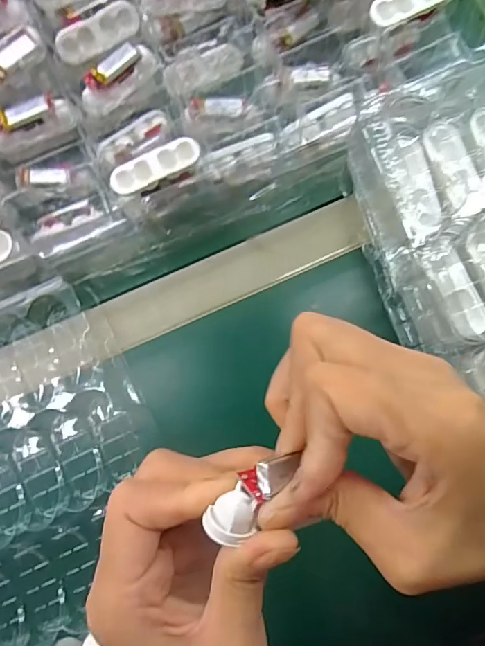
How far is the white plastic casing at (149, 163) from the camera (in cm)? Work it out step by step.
Edges: (109, 187), (200, 146)
True size ≈ 6.8 cm
Size in pixels = √((200 − 109)² + (187 − 146)²) = 100 px
Focal length ≈ 460 px
Distance from the camera = focal length × true size ÷ size in pixels = 460 × 6.8 ÷ 100 = 31.3 cm
